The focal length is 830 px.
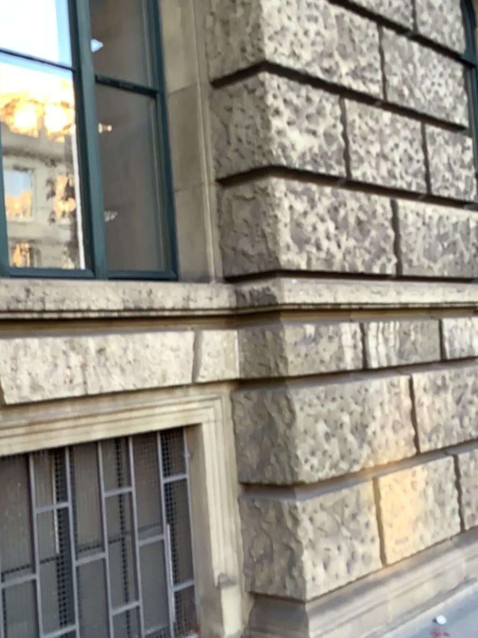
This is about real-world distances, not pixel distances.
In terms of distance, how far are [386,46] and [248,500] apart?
2719 mm

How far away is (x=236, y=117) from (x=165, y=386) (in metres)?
1.35

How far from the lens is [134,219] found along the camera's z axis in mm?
4819

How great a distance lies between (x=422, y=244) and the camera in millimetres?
4895

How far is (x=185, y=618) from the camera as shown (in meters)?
4.06

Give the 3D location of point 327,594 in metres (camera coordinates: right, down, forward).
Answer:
(0.43, 1.35, 4.11)

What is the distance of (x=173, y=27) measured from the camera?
13.8ft

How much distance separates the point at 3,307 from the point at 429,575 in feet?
9.47

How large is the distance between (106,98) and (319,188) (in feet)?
4.76

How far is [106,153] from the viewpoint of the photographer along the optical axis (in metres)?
4.84

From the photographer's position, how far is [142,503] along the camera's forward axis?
383cm

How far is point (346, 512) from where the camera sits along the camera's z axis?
419 centimetres

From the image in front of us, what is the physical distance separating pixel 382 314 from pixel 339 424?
0.72m

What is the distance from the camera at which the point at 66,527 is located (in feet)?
11.4

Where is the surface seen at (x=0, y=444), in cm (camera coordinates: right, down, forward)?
(-87, 46, 303)

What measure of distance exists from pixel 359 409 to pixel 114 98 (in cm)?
226

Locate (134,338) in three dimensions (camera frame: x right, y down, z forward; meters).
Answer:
(-0.46, 0.08, 3.64)

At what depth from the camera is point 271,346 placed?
4.11m
